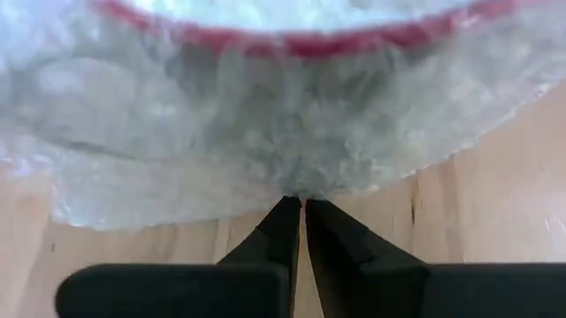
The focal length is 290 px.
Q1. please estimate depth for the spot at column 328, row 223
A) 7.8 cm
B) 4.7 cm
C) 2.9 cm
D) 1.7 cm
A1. A

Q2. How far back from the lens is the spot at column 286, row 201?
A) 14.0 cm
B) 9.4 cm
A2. B

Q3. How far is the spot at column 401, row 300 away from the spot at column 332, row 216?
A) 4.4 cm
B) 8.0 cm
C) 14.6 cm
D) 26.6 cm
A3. A

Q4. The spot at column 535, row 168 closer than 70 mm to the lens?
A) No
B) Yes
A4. A

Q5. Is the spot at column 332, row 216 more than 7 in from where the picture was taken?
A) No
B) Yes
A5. A

